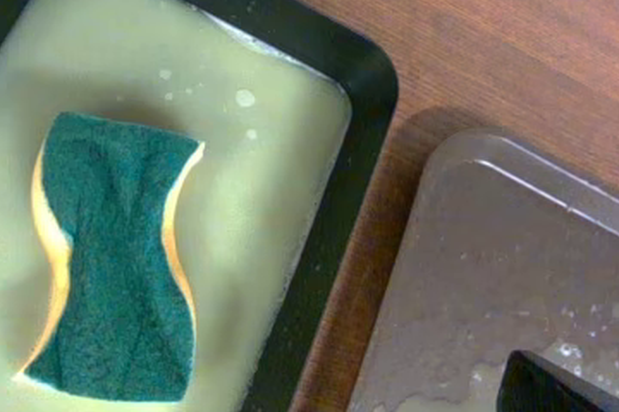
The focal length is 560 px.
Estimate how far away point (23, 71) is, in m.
0.263
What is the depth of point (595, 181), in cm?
34.7
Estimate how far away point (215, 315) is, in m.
0.263
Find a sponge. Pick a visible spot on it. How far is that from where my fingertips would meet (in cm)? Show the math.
Where the fingertips would meet: pixel (223, 386), depth ≈ 9.5 cm
Sponge: pixel (117, 340), depth ≈ 21.8 cm
Forward = object depth - fingertip depth = 21.8 - 9.5 = 12.3 cm
Right of the fingertips ≈ -4.2 cm
Down from the fingertips ≈ 2.6 cm
Straight-line distance = √(forward² + right² + down²) = √(12.3² + (-4.2)² + 2.6²) = 13.3 cm
